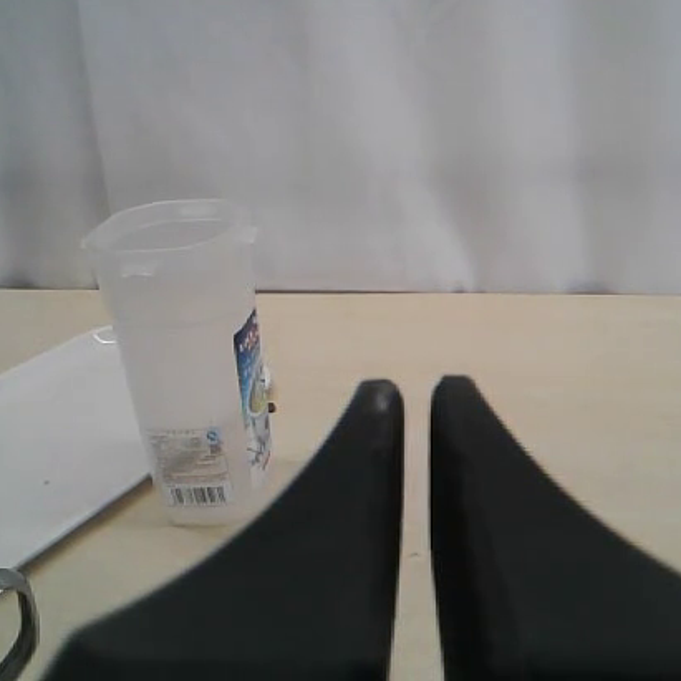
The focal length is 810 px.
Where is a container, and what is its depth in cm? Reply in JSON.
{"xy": [184, 352], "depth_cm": 40.2}
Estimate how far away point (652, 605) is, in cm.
6.1
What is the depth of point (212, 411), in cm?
41.8
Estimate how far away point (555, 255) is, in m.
0.693
